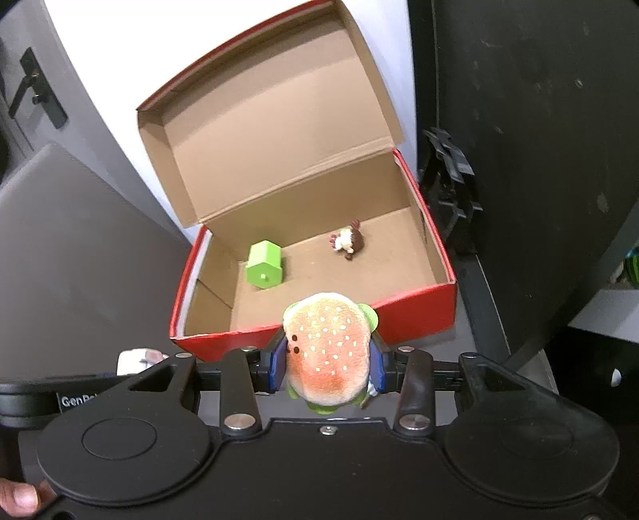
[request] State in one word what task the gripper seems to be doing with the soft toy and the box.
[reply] Packing
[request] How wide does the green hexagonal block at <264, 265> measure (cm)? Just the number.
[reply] 5.6
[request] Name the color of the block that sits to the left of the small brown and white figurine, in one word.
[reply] Green
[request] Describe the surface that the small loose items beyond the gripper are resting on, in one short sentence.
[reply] They are resting on the plain brown cardboard bottom of an open box.
